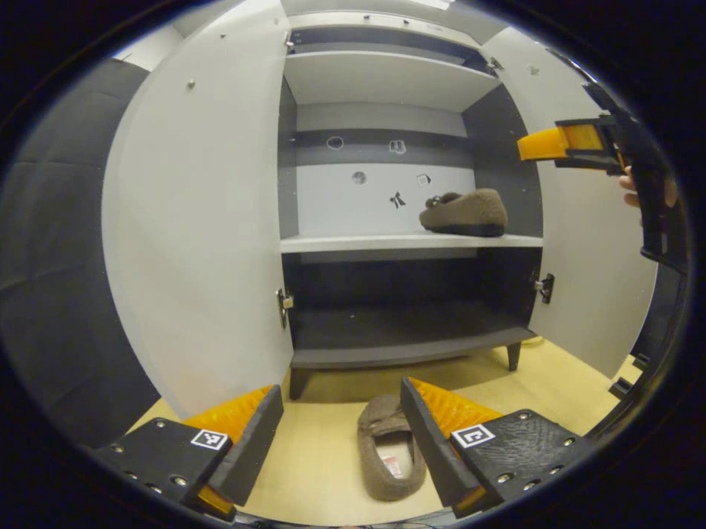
Order the spot at x=434, y=223 and the spot at x=307, y=144 by distance to the camera: which is closest?
Answer: The spot at x=434, y=223.
Camera distance of the spot at x=417, y=136? Round it. Don't use digits.
Answer: Fifty-one centimetres.
Judge whether the spot at x=426, y=309 lies more than 100 centimetres away from the camera.
Answer: No.
Which is nearer in depth, the spot at x=332, y=202 or the spot at x=527, y=284?
Answer: The spot at x=527, y=284.
Depth of the spot at x=402, y=300 from the viewer? Round it. Don't use digits.
Answer: Fifty-seven centimetres.
What is the direct line distance between the spot at x=434, y=223 and the spot at x=426, y=309? Round it. Don't use digits.
Answer: Twenty-two centimetres.
